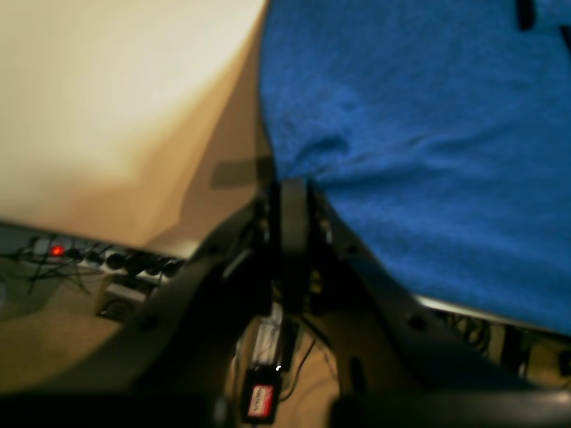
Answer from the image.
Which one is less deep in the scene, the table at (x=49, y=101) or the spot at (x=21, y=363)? table at (x=49, y=101)
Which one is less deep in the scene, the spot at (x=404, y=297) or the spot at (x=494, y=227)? spot at (x=404, y=297)
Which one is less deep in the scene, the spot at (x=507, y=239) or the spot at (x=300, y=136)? spot at (x=300, y=136)
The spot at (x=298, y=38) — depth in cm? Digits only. 17.1
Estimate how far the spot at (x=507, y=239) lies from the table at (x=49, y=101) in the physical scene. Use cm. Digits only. 26.0
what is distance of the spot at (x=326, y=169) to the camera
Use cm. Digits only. 16.7
